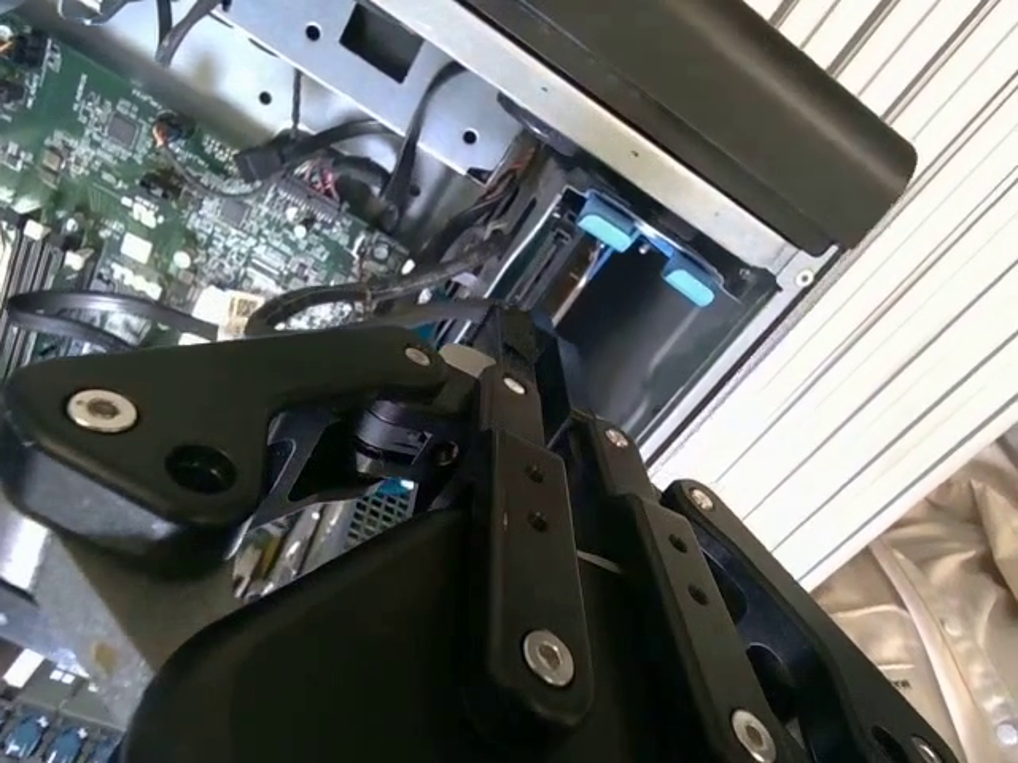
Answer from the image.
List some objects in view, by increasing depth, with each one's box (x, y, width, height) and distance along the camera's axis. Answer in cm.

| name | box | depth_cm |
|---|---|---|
| blue plastic latch | [577, 194, 61, 57] | 17.7 |
| blue plastic latch | [663, 253, 51, 54] | 18.4 |
| black cable | [8, 304, 126, 47] | 19.7 |
| black cable | [6, 291, 212, 51] | 20.0 |
| black cable | [382, 62, 82, 167] | 24.2 |
| black cable | [412, 183, 103, 82] | 24.4 |
| black cable | [234, 119, 162, 64] | 27.9 |
| black cable | [324, 154, 66, 35] | 29.6 |
| green circuit board | [0, 16, 406, 294] | 29.8 |
| black cable | [159, 143, 108, 56] | 30.3 |
| beige fabric | [814, 445, 204, 318] | 56.8 |

